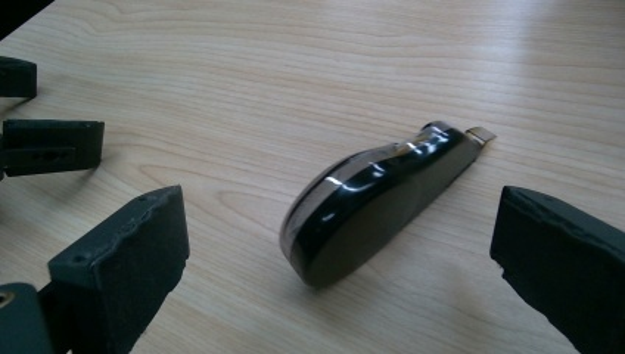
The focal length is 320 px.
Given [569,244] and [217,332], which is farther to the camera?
[217,332]

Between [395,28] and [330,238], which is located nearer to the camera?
[330,238]

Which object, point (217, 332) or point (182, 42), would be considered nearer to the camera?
point (217, 332)

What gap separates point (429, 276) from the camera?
114 mm

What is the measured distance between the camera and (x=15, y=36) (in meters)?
0.261

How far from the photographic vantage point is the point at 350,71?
177 millimetres

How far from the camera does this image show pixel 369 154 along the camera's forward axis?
9.0 centimetres

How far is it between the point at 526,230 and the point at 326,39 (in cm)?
16.0

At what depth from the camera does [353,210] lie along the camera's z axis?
0.270ft

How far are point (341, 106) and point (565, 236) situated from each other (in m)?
0.116

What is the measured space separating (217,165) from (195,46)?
0.345ft

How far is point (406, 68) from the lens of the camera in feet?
0.564

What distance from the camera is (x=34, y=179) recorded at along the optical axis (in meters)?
0.171

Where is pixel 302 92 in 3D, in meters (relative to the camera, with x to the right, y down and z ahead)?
(-0.005, -0.046, 0.174)

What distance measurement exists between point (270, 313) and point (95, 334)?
0.220 feet

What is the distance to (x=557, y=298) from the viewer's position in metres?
0.069

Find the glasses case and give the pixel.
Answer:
(376,202)

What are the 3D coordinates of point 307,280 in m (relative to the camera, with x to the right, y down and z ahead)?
(-0.001, 0.031, 0.096)
